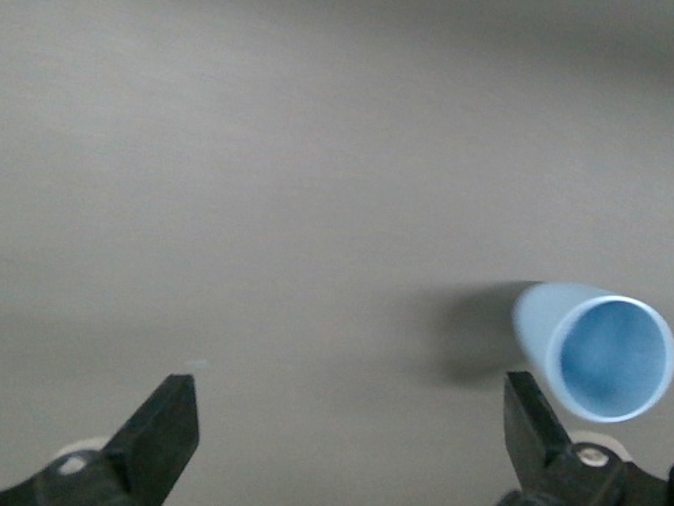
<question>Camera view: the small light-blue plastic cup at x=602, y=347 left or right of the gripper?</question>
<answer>Right</answer>
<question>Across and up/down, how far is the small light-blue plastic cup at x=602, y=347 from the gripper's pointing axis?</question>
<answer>Right 169 mm; down 59 mm</answer>
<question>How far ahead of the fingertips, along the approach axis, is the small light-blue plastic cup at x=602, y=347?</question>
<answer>214 mm</answer>
